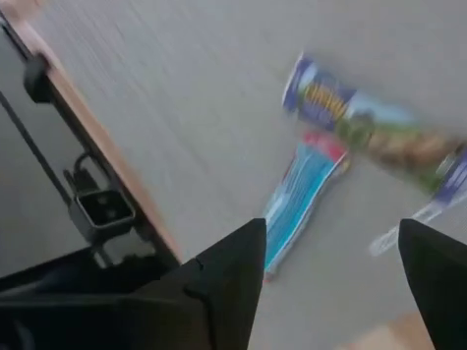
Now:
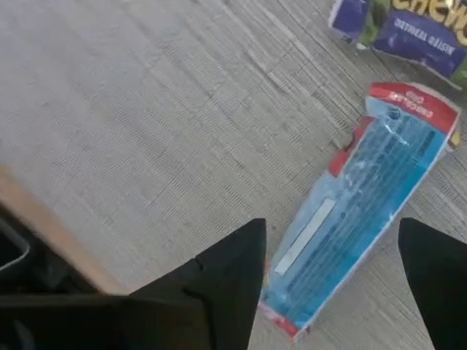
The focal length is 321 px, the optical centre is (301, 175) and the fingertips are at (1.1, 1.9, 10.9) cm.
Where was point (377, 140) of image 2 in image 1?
[300, 160]
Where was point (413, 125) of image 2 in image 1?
[318, 155]
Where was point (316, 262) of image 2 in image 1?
[277, 226]
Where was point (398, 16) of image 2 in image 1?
[306, 104]
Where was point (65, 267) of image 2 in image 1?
[151, 228]
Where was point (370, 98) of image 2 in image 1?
[301, 141]
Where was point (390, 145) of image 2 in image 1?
[307, 163]
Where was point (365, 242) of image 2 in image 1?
[300, 215]
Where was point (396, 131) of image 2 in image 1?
[308, 156]
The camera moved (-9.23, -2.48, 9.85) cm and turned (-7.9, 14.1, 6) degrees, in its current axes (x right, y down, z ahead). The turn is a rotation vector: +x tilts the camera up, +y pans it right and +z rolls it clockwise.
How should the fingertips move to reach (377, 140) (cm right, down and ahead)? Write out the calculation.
Same point in image 1: (300, 160)
Lens distortion: small
Without the rotation = (300, 160) rotated by (7.9, -14.1, -6) degrees = (215, 118)
Shift in x = 215 − 377 = -162 px
Pixels from centre = 215 − 301 = -86 px
Depth = (focal length × move right − pixels from centre × move ahead) / shift = (321 × (-9.23) − (-86) × 9.85) / (-162) = (-2962.83 − (-847.1)) / (-162) = -2115.73 / (-162) = 13.1 cm
Right of the camera = (x − centre x) × depth / focal length = (377 − 301) × 13.1 / 321 = 3.1 cm
Down from the camera = (y − centre y) × depth / focal length = (140 − 175) × 13.1 / 321 = -1.4 cm
From the fingertips = (right, down, depth) − fingertips = (3.1, -1.4, 13.1) − (1.1, 1.9, 10.9) = (2.0, -3.3, 2.2) cm
Between the fingers? no
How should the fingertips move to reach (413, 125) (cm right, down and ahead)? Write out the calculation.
Same point in image 1: (318, 155)
Lens distortion: small
Without the rotation = (318, 155) rotated by (7.9, -14.1, -6) degrees = (233, 111)
Shift in x = 233 − 413 = -180 px
Pixels from centre = 233 − 301 = -68 px
Depth = (focal length × move right − pixels from centre × move ahead) / shift = (321 × (-9.23) − (-68) × 9.85) / (-180) = (-2962.83 − (-669.8)) / (-180) = -2293.03 / (-180) = 12.7 cm
Right of the camera = (x − centre x) × depth / focal length = (413 − 301) × 12.7 / 321 = 4.4 cm
Down from the camera = (y − centre y) × depth / focal length = (125 − 175) × 12.7 / 321 = -2.0 cm
From the fingertips = (right, down, depth) − fingertips = (4.4, -2.0, 12.7) − (1.1, 1.9, 10.9) = (3.3, -3.9, 1.8) cm
Between the fingers? no
